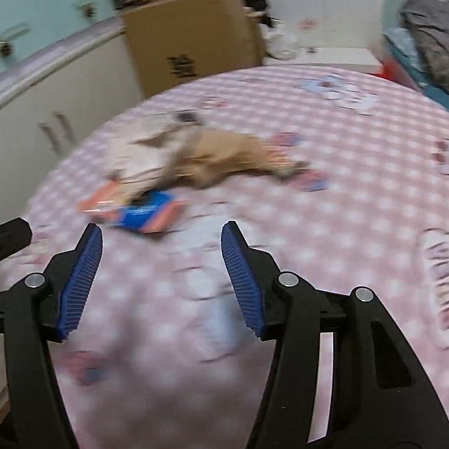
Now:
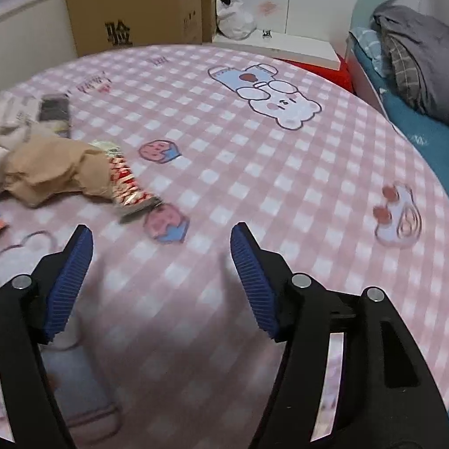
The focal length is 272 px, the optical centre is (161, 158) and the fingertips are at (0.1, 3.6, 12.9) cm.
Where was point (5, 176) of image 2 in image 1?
[184, 163]
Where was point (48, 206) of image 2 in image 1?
[216, 185]
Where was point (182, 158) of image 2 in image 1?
[303, 141]
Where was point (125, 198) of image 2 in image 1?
[282, 165]
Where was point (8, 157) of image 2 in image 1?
[189, 146]
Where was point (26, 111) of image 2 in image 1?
[168, 122]
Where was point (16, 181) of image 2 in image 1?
[196, 165]
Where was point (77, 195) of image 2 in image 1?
[238, 173]
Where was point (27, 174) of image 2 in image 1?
[209, 156]
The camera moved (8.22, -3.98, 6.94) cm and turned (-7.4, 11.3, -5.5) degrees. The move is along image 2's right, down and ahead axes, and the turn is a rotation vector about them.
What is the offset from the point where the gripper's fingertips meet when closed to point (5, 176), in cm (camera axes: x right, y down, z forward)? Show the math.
In image 1: (184, 163)
Lens distortion: too large to triangulate
Depth ~ 17.3 cm
Right of the camera ~ -11.3 cm
Down from the camera ~ 1.3 cm
Offset = (right, down, depth) - fingertips = (-11.3, 1.3, 17.3) - (0.1, 3.6, 12.9) = (-11.4, -2.3, 4.4) cm
Between the fingers? no
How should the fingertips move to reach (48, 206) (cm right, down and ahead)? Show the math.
In image 1: (216, 185)
Lens distortion: too large to triangulate
Depth ~ 18.1 cm
Right of the camera ~ -8.1 cm
Down from the camera ~ 3.5 cm
Offset = (right, down, depth) - fingertips = (-8.1, 3.5, 18.1) - (0.1, 3.6, 12.9) = (-8.2, -0.1, 5.2) cm
Between the fingers? no
